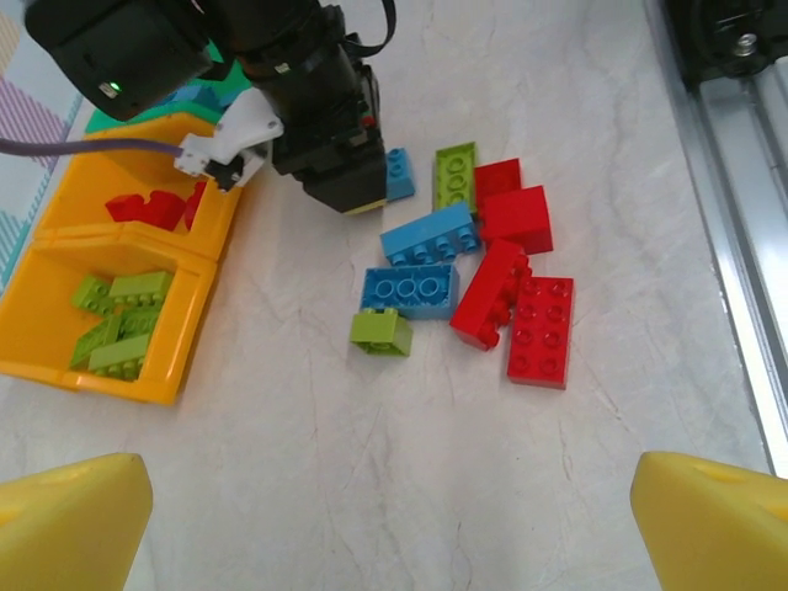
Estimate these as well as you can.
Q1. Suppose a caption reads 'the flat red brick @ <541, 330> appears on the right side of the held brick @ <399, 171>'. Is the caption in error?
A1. no

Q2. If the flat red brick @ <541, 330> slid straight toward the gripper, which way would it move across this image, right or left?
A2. left

